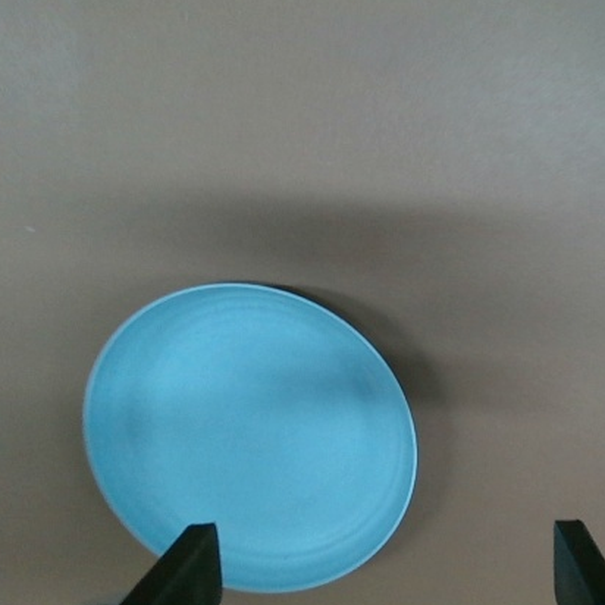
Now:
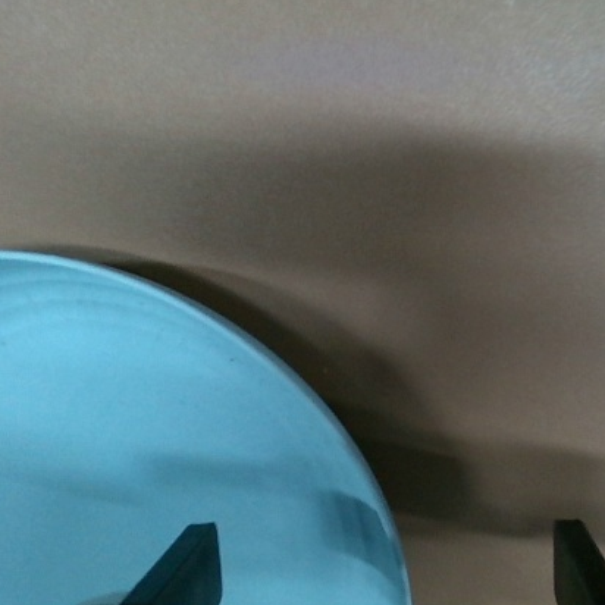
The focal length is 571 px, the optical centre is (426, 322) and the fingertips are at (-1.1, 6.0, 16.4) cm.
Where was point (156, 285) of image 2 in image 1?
[283, 290]
